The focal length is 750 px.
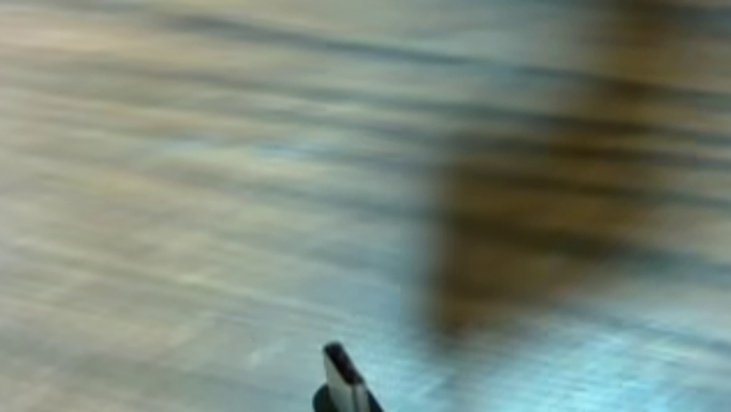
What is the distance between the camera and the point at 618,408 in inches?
4.10

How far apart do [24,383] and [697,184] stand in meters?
0.117

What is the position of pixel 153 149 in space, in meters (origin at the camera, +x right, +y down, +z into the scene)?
(-0.030, -0.008, 0.110)

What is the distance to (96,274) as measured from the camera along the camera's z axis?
0.400ft

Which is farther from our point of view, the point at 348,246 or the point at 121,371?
the point at 121,371

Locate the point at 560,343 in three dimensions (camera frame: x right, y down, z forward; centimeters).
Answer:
(2.8, 1.9, 10.3)

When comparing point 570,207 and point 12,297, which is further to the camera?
point 12,297

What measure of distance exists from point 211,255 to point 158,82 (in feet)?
0.086

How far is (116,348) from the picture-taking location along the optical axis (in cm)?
12.6

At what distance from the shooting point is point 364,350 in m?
0.113

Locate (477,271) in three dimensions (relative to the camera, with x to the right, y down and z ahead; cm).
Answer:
(1.6, 0.9, 10.3)

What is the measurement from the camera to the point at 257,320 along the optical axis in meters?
0.116

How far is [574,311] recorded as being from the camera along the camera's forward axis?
10.1 cm

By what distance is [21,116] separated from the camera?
0.376 ft

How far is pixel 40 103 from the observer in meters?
0.113

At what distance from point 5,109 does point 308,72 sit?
49mm

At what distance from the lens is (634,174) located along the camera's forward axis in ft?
0.303

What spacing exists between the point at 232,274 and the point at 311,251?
14mm
